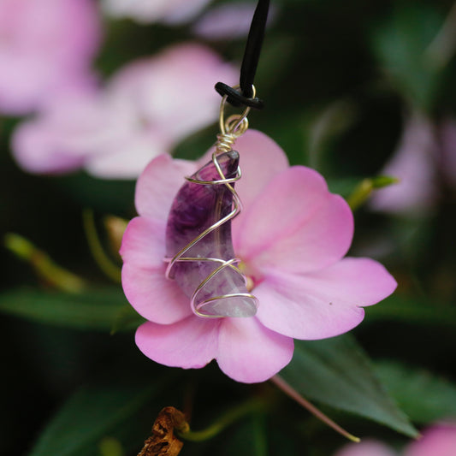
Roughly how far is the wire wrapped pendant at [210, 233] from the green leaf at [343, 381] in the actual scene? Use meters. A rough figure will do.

~0.05 meters

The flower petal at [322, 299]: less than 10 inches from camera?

Yes

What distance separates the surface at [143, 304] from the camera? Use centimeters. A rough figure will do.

~16 centimeters

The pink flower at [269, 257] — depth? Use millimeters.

~180 millimeters

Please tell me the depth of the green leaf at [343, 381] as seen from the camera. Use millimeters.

~184 millimeters

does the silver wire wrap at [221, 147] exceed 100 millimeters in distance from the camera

Yes

